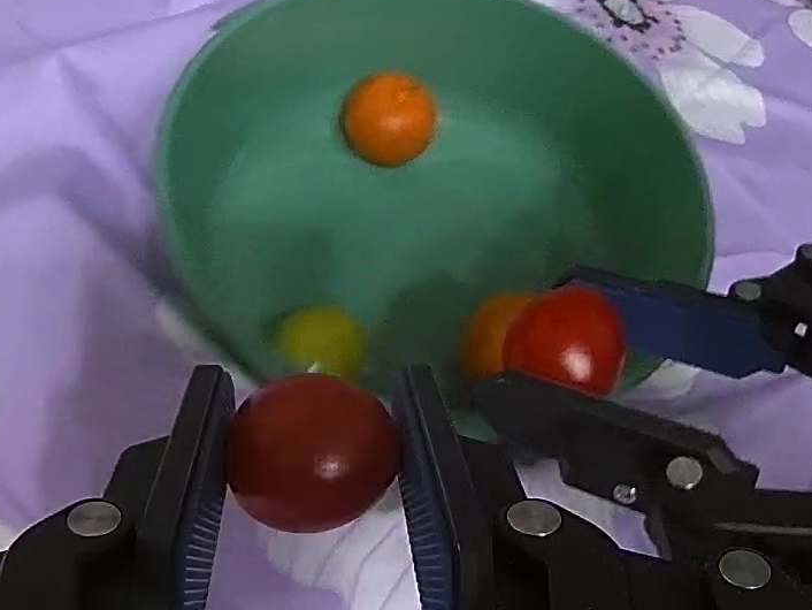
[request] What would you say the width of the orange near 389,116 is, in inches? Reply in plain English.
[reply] A gripper closing on the orange near 389,116 needs an opening of about 1.7 inches.
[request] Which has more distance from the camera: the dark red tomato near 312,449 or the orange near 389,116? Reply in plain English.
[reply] As for the orange near 389,116 and the dark red tomato near 312,449, the farther away is the orange.
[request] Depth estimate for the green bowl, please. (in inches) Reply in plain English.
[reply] The green bowl sits 12.8 inches from the camera.
